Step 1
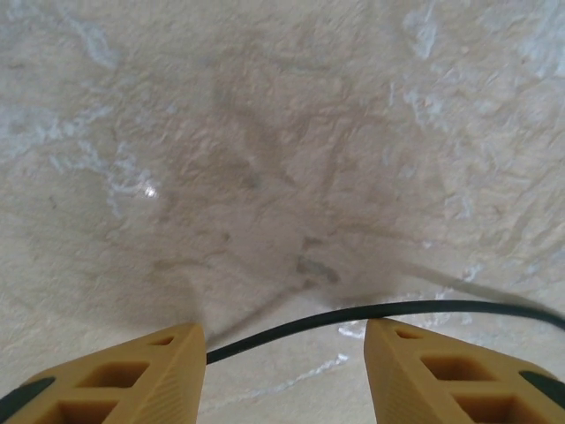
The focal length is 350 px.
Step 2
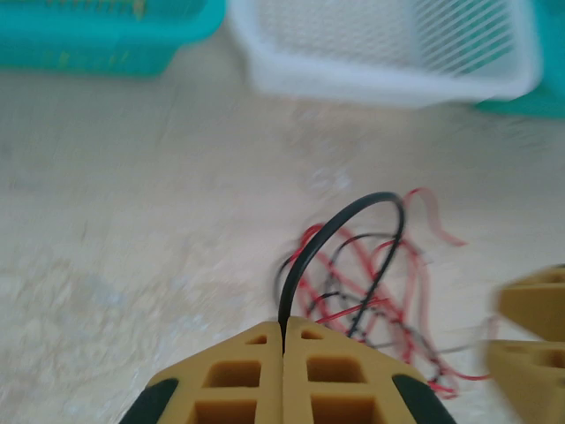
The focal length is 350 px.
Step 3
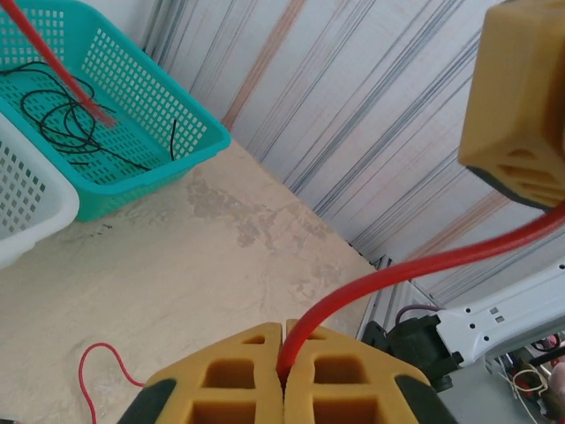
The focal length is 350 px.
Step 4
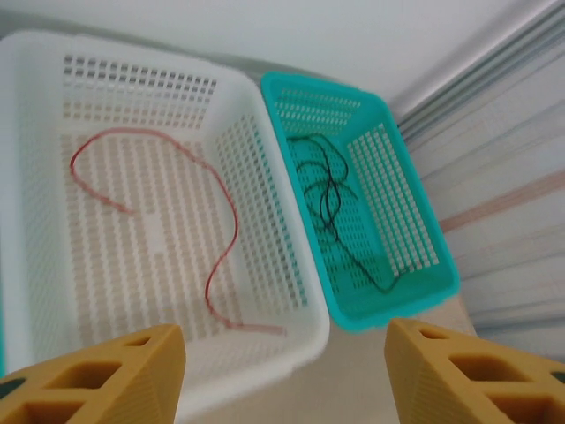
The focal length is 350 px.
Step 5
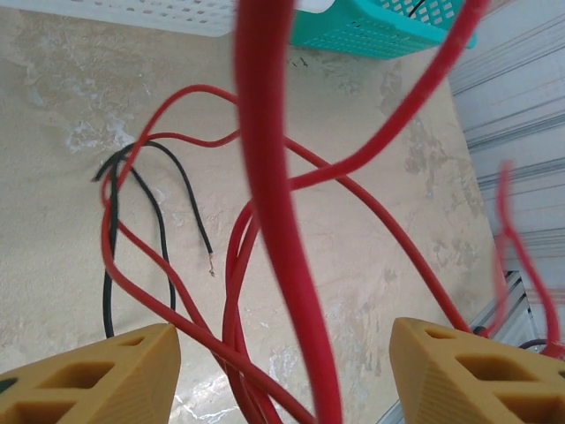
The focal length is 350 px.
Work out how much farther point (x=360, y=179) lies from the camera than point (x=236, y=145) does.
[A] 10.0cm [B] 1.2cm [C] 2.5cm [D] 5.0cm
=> [A] 10.0cm
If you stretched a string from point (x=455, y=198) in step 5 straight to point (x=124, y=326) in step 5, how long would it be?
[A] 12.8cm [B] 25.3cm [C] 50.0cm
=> [C] 50.0cm
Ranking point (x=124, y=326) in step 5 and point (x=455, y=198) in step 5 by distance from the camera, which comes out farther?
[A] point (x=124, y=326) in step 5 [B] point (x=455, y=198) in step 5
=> [B] point (x=455, y=198) in step 5
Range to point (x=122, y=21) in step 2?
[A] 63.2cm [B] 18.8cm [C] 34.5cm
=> [B] 18.8cm
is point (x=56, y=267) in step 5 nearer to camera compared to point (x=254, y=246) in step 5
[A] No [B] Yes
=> [B] Yes
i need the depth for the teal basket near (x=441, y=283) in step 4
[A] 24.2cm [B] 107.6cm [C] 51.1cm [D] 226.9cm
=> [C] 51.1cm
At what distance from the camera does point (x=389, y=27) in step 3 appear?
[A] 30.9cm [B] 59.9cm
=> [B] 59.9cm
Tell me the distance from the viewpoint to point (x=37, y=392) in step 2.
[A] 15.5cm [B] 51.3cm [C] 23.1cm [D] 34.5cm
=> [C] 23.1cm
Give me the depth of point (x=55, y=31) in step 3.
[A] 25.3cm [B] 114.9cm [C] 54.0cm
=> [C] 54.0cm
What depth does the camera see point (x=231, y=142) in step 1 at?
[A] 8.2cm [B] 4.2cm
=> [A] 8.2cm
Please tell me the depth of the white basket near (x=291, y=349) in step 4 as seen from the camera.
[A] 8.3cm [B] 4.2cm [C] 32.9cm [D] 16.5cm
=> [C] 32.9cm
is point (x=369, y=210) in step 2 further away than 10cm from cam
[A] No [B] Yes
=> [B] Yes
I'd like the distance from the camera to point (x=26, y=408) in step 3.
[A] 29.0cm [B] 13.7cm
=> [A] 29.0cm
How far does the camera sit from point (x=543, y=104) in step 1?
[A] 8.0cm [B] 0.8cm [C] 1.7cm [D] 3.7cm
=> [A] 8.0cm
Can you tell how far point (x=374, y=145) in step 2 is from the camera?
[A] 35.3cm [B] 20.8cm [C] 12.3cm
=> [A] 35.3cm
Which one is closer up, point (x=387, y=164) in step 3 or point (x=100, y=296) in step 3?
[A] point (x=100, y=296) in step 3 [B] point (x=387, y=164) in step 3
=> [A] point (x=100, y=296) in step 3
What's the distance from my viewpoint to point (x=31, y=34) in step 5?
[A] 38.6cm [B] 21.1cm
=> [B] 21.1cm
